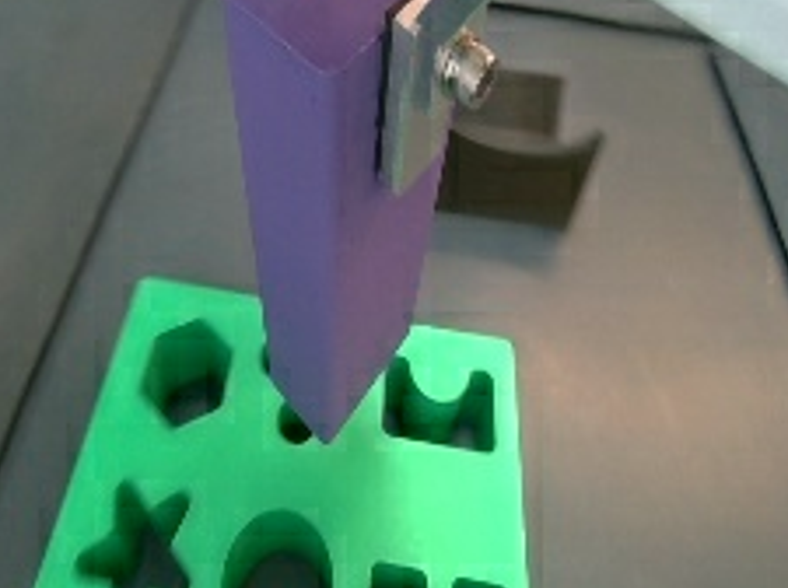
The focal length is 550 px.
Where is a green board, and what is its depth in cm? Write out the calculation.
Pixel: (194, 481)
Edges: (75, 477), (520, 477)
Size in pixels = 520 - 75 = 445 px
Actual size ~ 22.9 cm
Distance from the camera = focal length * actual size / size in pixels = 550 * 22.9 / 445 = 28.3 cm
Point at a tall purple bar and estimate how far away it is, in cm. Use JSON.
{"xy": [337, 257], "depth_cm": 15.0}
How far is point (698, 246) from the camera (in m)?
0.430
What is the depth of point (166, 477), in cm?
27.9
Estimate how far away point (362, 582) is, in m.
0.258
